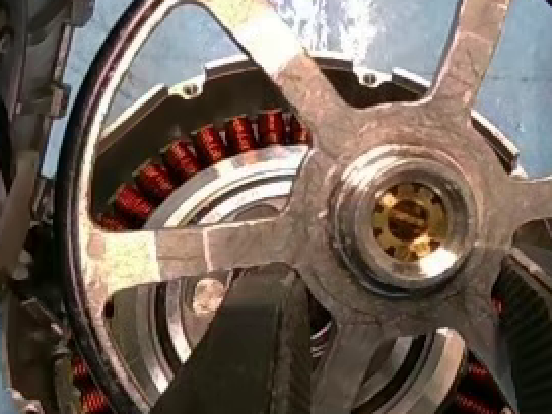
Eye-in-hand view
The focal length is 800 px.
<question>Which object lies further away from the lens, the spot at (x=260, y=360) or the spot at (x=13, y=49)? Use a full sentence.</question>
<answer>Comparing the spot at (x=13, y=49) and the spot at (x=260, y=360), the more distant object is the spot at (x=13, y=49).</answer>
<question>how far away is the spot at (x=240, y=88) from the camera in this shot
Report lengths in centimeters. Tell me briefly.</question>
<answer>The depth of the spot at (x=240, y=88) is 15.9 cm.</answer>
<question>How far from the camera would you say the spot at (x=277, y=333) is? Report lengths in centimeters. Use a full sentence.</question>
<answer>The range from the camera to the spot at (x=277, y=333) is 7.8 cm.</answer>
<question>Find the distance between the spot at (x=325, y=382) and the camera. Report lengths in centimeters. Use a full sentence.</question>
<answer>The spot at (x=325, y=382) lies at roughly 9.7 cm from the camera.</answer>
